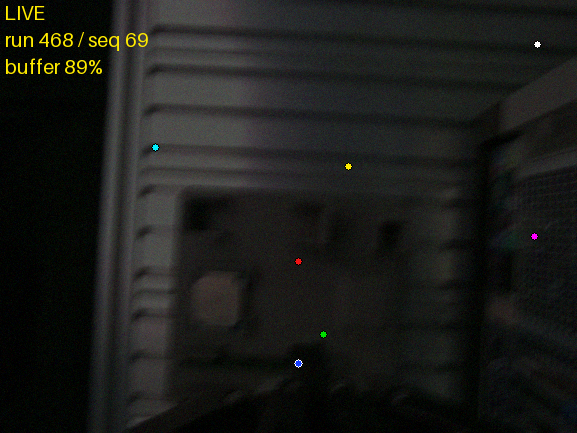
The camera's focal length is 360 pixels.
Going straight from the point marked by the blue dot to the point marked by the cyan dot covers 28.1cm.
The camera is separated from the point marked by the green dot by 33.9cm.
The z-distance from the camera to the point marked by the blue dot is 14.0cm.
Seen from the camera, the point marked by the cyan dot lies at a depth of 35.1cm.
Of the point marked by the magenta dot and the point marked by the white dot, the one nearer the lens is the point marked by the magenta dot.
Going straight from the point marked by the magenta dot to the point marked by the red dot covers 19.5cm.
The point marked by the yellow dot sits 35.1cm from the camera.
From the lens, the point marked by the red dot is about 34.0cm away.
